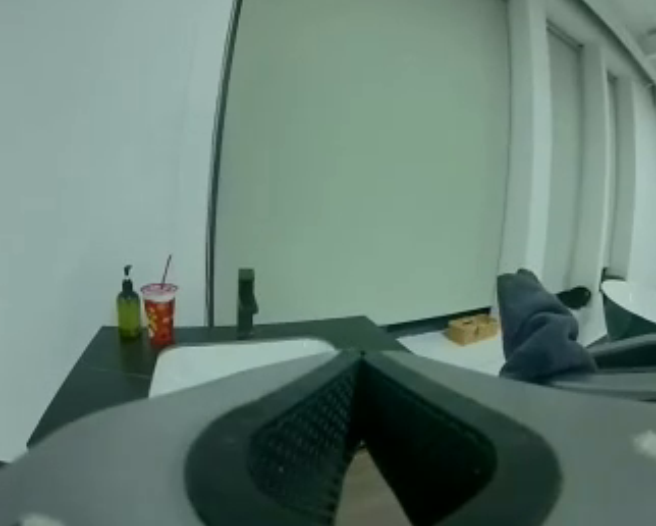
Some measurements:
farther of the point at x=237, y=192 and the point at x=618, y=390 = The point at x=237, y=192.
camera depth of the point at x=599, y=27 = 140 cm.
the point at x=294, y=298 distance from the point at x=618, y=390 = 116 cm.
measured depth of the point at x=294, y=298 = 123 cm.
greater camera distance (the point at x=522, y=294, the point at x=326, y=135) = The point at x=326, y=135.
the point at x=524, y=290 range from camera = 17 cm.
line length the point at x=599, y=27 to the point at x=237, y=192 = 288 cm.
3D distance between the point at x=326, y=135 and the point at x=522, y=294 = 107 cm.
